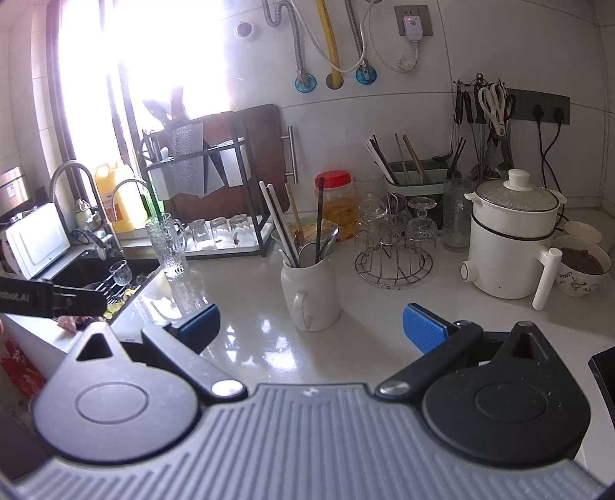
<question>Does the white ceramic mug measure less than 4 centimeters from side to side?
Options: No | Yes</question>
<answer>No</answer>
<question>Compute the depth of the white ceramic mug in camera coordinates.
Options: 42.7 centimeters | 63.5 centimeters | 94.6 centimeters | 28.6 centimeters</question>
<answer>42.7 centimeters</answer>
